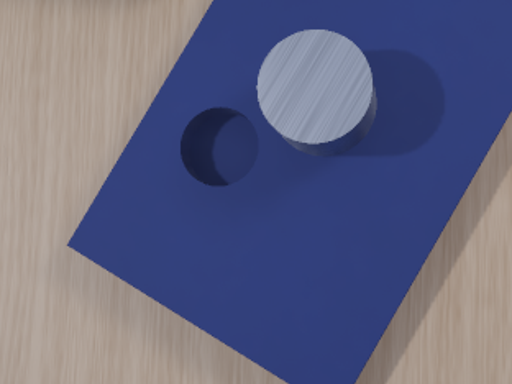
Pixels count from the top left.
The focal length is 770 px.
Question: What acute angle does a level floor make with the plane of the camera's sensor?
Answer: 13 degrees.

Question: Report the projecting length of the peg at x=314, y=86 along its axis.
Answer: 1.4 inches.

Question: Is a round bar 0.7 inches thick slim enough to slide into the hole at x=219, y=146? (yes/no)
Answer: Yes.

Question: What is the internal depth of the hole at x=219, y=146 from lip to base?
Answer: 0.6 inches.

